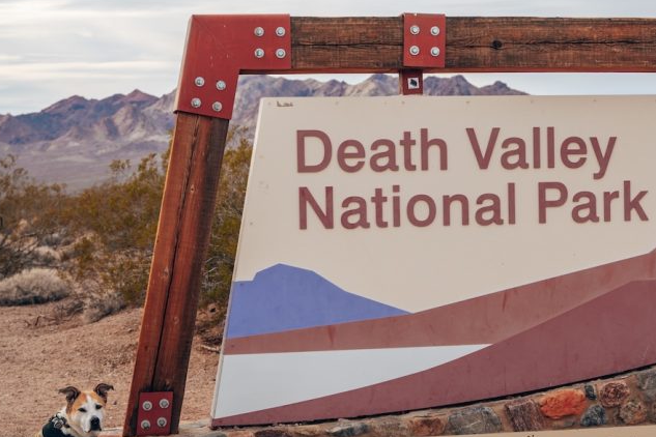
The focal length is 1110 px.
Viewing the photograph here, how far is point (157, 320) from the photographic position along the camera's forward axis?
6.36 metres

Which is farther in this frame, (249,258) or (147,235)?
(147,235)

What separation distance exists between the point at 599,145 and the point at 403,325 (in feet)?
5.32

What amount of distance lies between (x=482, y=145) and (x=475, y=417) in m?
1.59

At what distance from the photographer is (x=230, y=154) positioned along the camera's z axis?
12787mm

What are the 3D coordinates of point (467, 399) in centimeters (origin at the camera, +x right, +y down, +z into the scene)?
(81, 105, 642)

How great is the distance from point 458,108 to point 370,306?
4.16ft

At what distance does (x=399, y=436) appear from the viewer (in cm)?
634

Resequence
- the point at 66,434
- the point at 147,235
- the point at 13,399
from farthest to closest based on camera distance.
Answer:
the point at 147,235
the point at 13,399
the point at 66,434

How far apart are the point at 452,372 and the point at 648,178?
168 centimetres

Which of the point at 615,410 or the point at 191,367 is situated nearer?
the point at 615,410

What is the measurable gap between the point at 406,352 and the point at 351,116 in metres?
1.40

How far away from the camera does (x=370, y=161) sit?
6.48m

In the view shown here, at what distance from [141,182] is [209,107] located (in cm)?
721

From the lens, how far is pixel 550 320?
6.48 m

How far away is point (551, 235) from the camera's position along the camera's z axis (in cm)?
653

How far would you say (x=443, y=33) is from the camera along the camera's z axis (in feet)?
21.4

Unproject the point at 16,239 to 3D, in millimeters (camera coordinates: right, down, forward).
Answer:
(-5136, 350, 19183)

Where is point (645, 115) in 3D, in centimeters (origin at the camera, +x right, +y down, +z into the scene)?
(194, -63, 666)

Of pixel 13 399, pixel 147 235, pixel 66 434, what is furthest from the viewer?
pixel 147 235

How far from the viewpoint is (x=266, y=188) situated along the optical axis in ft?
21.0

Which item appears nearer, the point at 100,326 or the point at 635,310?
the point at 635,310

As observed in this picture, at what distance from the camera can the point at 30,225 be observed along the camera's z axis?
2079cm
